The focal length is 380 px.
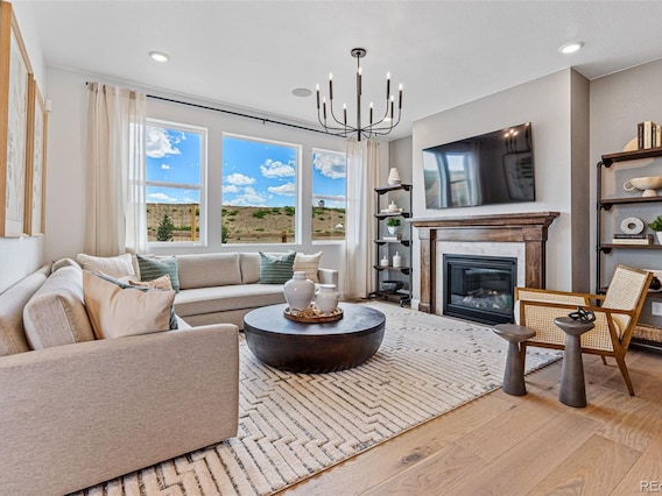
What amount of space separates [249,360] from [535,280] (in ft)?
9.25

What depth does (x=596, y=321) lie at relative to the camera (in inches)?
94.4

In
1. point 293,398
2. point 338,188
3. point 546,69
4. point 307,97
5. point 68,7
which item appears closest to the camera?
point 293,398

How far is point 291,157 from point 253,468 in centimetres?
439

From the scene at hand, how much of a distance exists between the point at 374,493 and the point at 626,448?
49.9 inches

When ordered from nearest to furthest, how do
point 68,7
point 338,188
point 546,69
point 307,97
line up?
point 68,7 < point 546,69 < point 307,97 < point 338,188

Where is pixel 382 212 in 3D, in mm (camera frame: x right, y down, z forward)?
(805, -549, 5774)

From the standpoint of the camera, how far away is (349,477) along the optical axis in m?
1.60

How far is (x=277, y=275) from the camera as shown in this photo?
14.6 feet

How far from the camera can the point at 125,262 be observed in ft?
12.0

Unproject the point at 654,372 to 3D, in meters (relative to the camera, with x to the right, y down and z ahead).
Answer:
(2.43, 0.93, 2.75)

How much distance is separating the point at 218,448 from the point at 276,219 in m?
3.76

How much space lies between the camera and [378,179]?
6.05m

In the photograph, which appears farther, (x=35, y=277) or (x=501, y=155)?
(x=501, y=155)

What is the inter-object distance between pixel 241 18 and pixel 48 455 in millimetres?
2842

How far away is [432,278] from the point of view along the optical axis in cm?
478

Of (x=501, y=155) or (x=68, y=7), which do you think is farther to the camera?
(x=501, y=155)

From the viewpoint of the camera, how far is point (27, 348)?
1.46 metres

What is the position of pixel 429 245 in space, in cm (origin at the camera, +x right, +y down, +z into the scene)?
(127, -4, 480)

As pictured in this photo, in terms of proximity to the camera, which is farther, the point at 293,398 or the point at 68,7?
the point at 68,7

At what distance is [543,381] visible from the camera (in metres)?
2.58

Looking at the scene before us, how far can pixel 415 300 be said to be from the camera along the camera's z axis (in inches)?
201

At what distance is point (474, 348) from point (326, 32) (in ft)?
9.57
